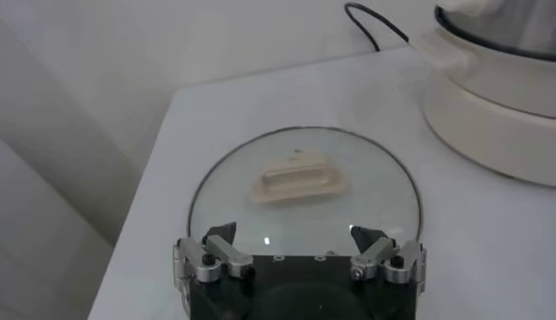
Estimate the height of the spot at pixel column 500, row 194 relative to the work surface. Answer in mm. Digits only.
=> 0
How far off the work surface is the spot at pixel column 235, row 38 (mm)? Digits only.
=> 82
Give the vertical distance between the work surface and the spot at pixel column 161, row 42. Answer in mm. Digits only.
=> 103
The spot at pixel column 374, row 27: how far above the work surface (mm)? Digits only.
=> 46
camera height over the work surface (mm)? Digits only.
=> 283
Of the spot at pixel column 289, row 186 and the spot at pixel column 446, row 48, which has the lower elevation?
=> spot at pixel column 289, row 186
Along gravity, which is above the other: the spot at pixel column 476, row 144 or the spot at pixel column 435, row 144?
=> spot at pixel column 476, row 144
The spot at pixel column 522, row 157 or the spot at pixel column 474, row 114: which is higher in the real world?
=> spot at pixel column 474, row 114
